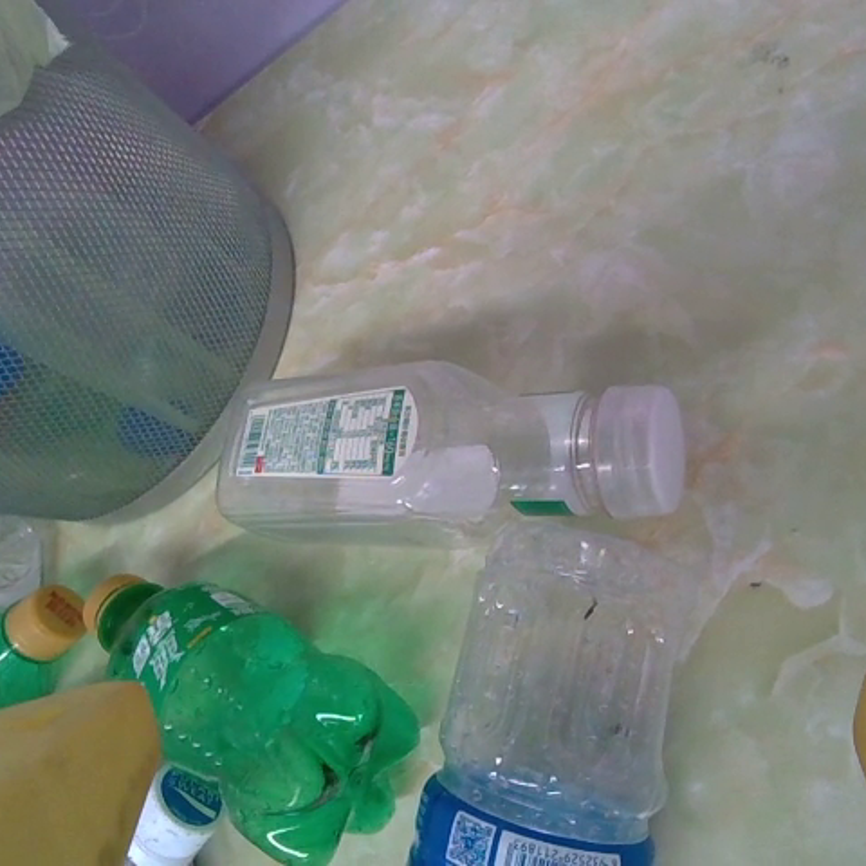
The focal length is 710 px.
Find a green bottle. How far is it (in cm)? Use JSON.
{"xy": [260, 711], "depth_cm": 21.6}
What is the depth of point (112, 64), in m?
0.289
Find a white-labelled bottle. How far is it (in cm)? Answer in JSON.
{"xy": [433, 460], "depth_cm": 21.9}
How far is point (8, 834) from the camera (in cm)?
6.8
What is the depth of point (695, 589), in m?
0.223
